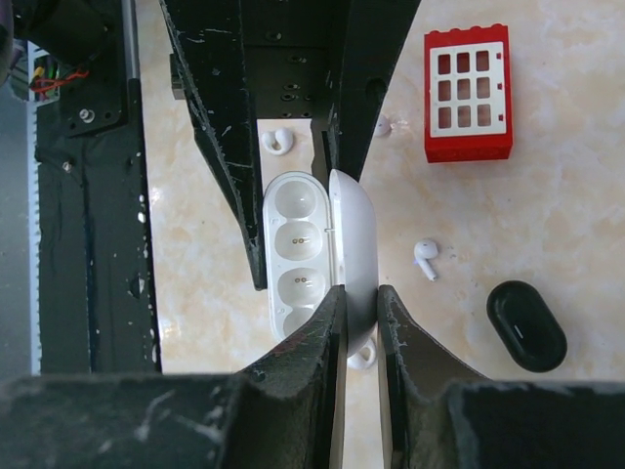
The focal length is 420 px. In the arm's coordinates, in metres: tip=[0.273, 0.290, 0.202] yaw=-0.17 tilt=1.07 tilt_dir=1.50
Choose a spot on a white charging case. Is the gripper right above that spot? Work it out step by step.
White charging case: pixel (321, 236)
Spot straight below the gripper: (364, 295)
Error right in the image ≈ -0.016 m
Error up in the image ≈ 0.021 m
Image right, in the arm's axes = (cos(yaw), sin(yaw)) = (cos(-0.17), sin(-0.17)) = (0.986, -0.169)
Image up, in the arm's axes = (-sin(yaw), cos(yaw)) = (0.169, 0.986)
Move = error right × image right + error up × image up = -0.016 × (0.986, -0.169) + 0.021 × (0.169, 0.986) = (-0.012, 0.023) m
Goal = tip + move = (0.273, 0.290) + (-0.012, 0.023) = (0.261, 0.313) m
Distance to move = √((-0.012)² + 0.023²) = 0.026 m
Lined up (within 0.02 m)? 0.026 ≥ 0.02, so no
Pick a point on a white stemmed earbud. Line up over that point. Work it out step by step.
White stemmed earbud: pixel (425, 246)
Spot straight below the gripper: (364, 295)
Error right in the image ≈ 0.012 m
Error up in the image ≈ 0.047 m
Image right, in the arm's axes = (cos(yaw), sin(yaw)) = (cos(-0.17), sin(-0.17)) = (0.986, -0.169)
Image up, in the arm's axes = (-sin(yaw), cos(yaw)) = (0.169, 0.986)
Move = error right × image right + error up × image up = 0.012 × (0.986, -0.169) + 0.047 × (0.169, 0.986) = (0.020, 0.044) m
Goal = tip + move = (0.273, 0.290) + (0.020, 0.044) = (0.293, 0.334) m
Distance to move = √(0.020² + 0.044²) = 0.048 m
Lined up before moving (within 0.02 m)? 0.048 ≥ 0.02, so no
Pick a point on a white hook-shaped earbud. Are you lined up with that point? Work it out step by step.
White hook-shaped earbud: pixel (278, 141)
Spot straight below the gripper: (364, 295)
Error right in the image ≈ -0.114 m
Error up in the image ≈ 0.145 m
Image right, in the arm's axes = (cos(yaw), sin(yaw)) = (cos(-0.17), sin(-0.17)) = (0.986, -0.169)
Image up, in the arm's axes = (-sin(yaw), cos(yaw)) = (0.169, 0.986)
Move = error right × image right + error up × image up = -0.114 × (0.986, -0.169) + 0.145 × (0.169, 0.986) = (-0.088, 0.162) m
Goal = tip + move = (0.273, 0.290) + (-0.088, 0.162) = (0.185, 0.452) m
Distance to move = √((-0.088)² + 0.162²) = 0.184 m
Lined up (within 0.02 m)? 0.184 ≥ 0.02, so no
